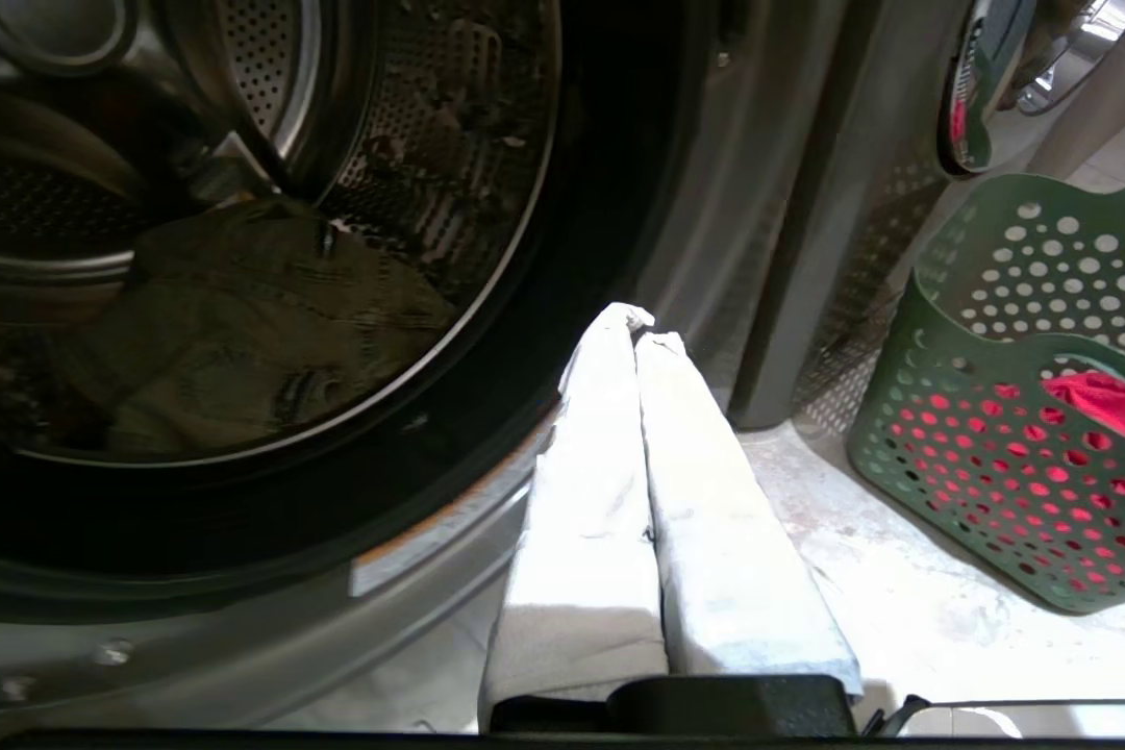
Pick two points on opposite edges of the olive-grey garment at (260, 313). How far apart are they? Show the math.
Physical span ~ 25.3 cm
Edge pixels: (85, 397), (384, 254)
Apparent span = sqrt((384 - 85)**2 + (397 - 254)**2) = 331 px
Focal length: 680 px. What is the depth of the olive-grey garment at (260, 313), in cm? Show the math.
Distance = focal length * physical span / apparent span = 680 * 25.3 / 331 = 52.0 cm
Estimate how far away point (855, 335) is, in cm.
86.3
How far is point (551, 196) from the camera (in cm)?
47.9
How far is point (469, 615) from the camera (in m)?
0.474
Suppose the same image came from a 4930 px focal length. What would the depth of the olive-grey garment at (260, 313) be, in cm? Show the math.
Distance = focal length * physical span / apparent span = 4930 * 25.3 / 331 = 376.8 cm
